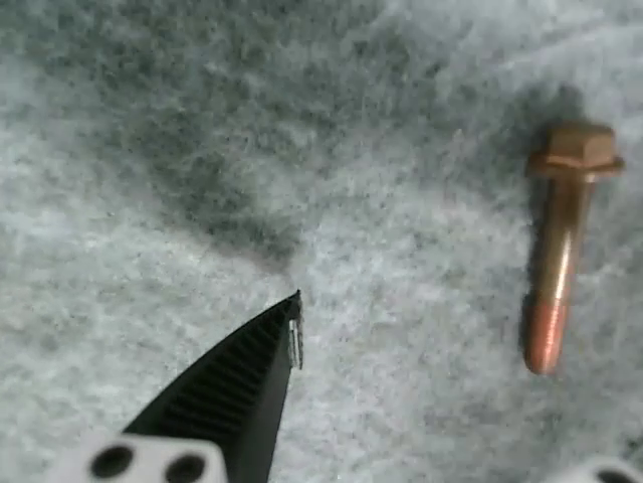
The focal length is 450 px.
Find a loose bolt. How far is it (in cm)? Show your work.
Location: (564, 263)
Edges: (521, 326), (589, 122)
Size in the image = sqrt((589 - 521)**2 + (326 - 122)**2) = 215 px
Real size ~ 6.2 cm
Depth = focal length * real size / size in the image = 450 * 6.2 / 215 = 13.0 cm
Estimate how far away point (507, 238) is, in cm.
12.8
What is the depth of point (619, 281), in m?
0.134
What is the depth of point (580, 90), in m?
0.114
